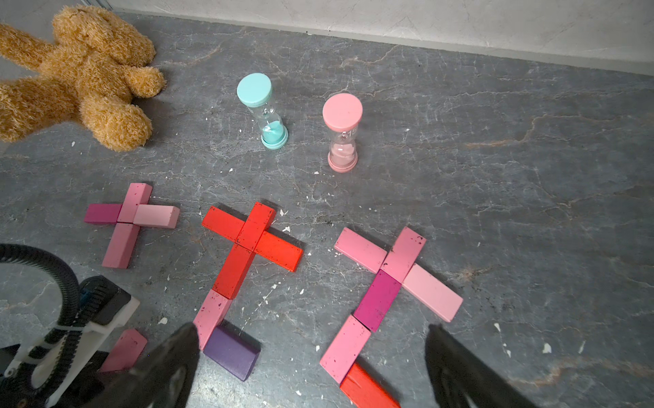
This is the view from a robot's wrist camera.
lens-to-red block at (368, 389) distance:
9.5 inches
depth at the red cross at (253, 233):
12.1 inches
viewer distance to the purple block at (232, 351):
10.5 inches
